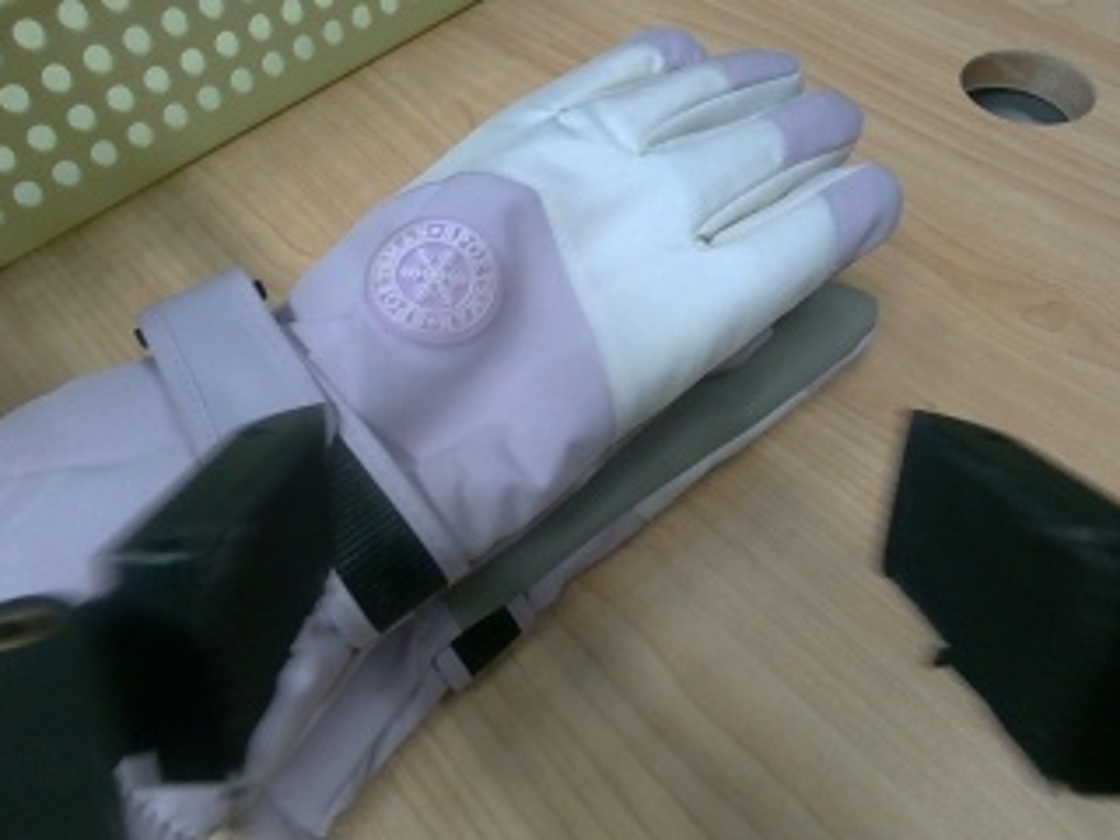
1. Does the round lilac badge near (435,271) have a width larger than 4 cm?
No.
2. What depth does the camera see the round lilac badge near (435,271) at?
16.2 cm.
